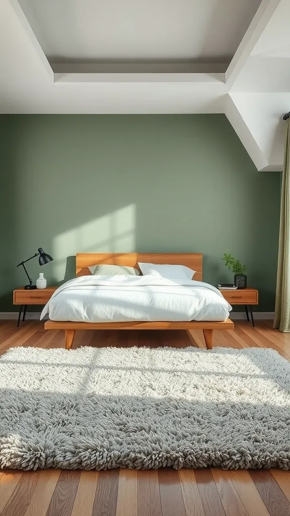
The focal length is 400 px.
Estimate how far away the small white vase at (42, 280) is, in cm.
475.8
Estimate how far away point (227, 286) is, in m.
4.732
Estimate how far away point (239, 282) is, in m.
4.770
